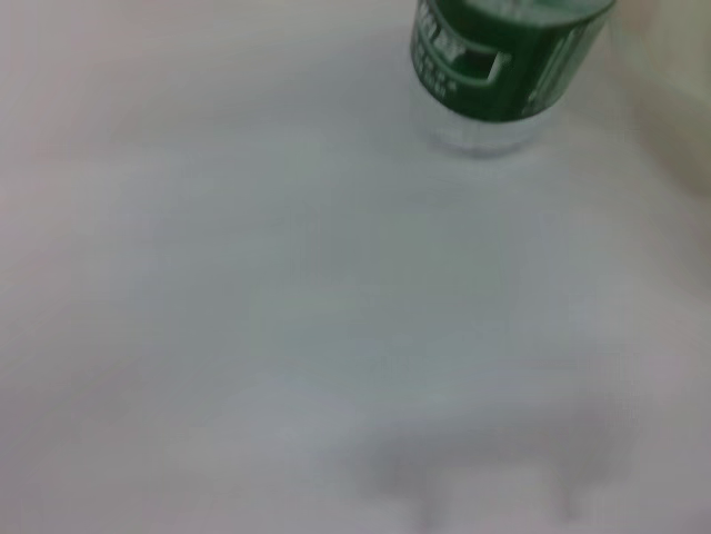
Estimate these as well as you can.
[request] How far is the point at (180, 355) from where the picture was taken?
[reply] Roughly 0.228 meters from the viewpoint.
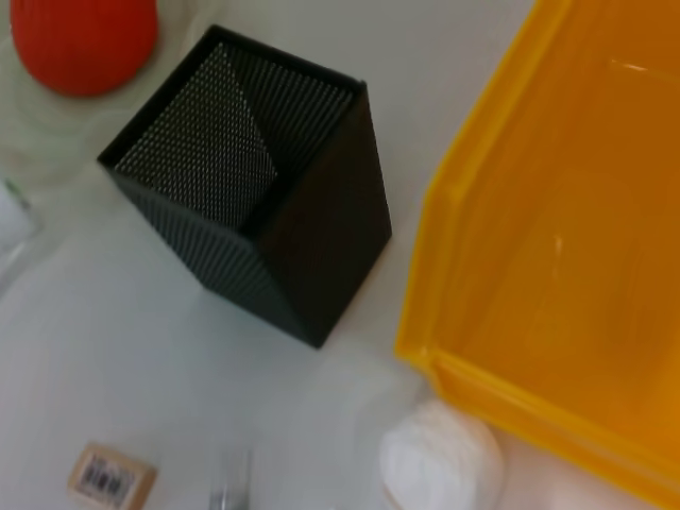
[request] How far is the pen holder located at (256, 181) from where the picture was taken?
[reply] Roughly 0.320 meters from the viewpoint.
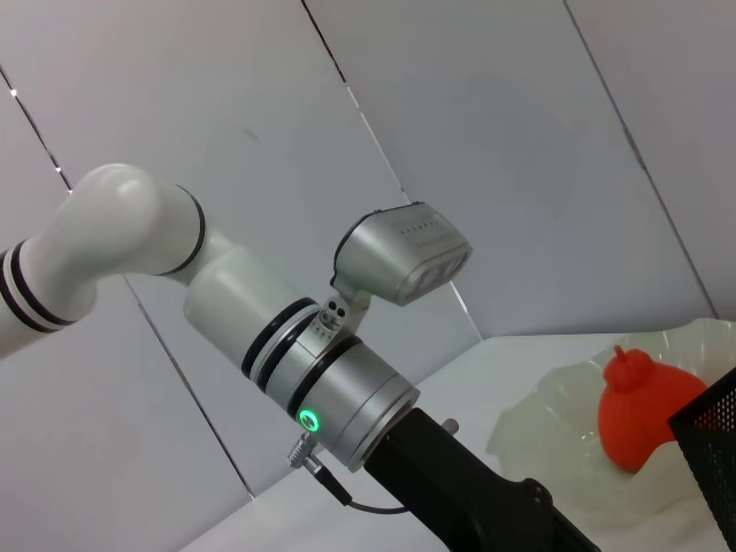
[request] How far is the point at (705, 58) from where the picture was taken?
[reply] Roughly 0.575 meters from the viewpoint.
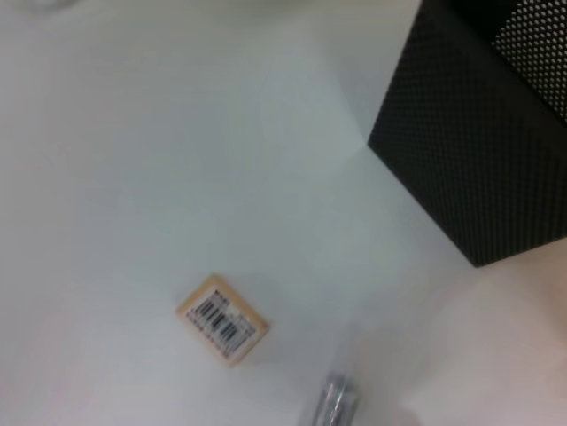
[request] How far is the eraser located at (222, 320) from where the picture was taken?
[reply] Roughly 0.213 meters from the viewpoint.
